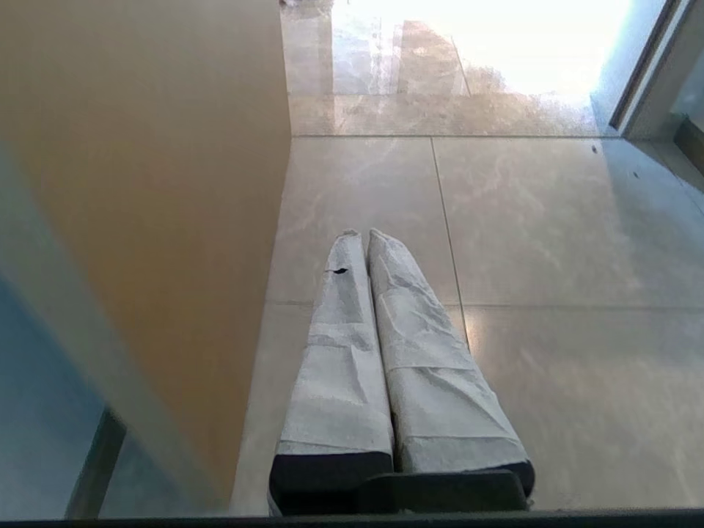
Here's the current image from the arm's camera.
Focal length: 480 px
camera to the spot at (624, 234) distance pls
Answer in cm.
about 112.3 cm
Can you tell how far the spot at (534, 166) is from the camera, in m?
about 1.302 m
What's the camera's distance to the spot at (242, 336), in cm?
about 76.5 cm
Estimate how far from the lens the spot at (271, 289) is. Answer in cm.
about 98.6 cm
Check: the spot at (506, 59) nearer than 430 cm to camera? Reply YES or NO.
YES
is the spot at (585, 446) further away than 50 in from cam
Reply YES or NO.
NO
